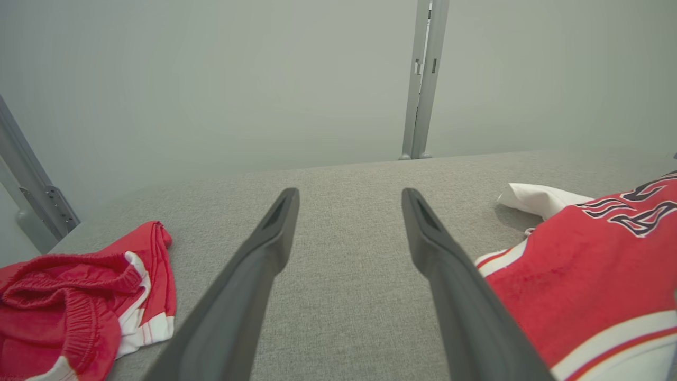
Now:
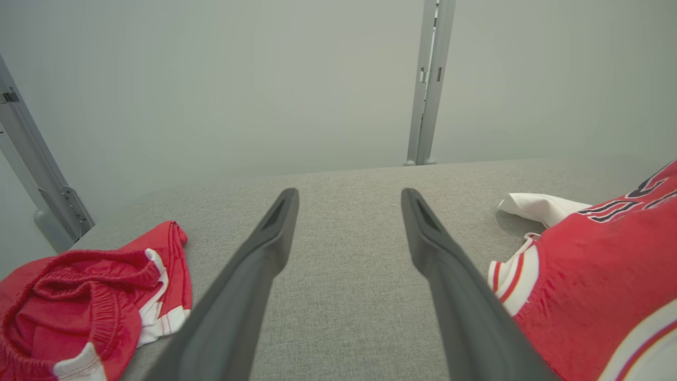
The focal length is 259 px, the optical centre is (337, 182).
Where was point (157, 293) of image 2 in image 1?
[139, 300]
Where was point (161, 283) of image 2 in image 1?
[142, 289]
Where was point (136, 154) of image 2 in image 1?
[122, 150]
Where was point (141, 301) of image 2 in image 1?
[121, 308]
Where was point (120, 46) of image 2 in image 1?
[102, 38]
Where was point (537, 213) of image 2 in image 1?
[536, 207]
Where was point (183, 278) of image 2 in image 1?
[166, 282]
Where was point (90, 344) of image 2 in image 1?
[62, 357]
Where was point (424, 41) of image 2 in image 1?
[419, 31]
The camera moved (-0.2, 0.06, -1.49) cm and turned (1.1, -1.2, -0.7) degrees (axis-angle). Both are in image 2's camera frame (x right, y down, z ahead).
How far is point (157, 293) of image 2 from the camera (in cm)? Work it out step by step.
Match in image 1: (139, 300)
Lens distortion: too large to triangulate
Depth by eye ≈ 22.5 cm
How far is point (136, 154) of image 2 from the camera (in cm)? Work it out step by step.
Match in image 1: (122, 150)
Lens distortion: small
Without the rotation = (122, 150) rotated by (-1.1, 1.2, 0.7) degrees = (132, 153)
Parallax in x = 132 − 136 = -4 px, too small to triangulate
Depth by eye ≈ 66.5 cm
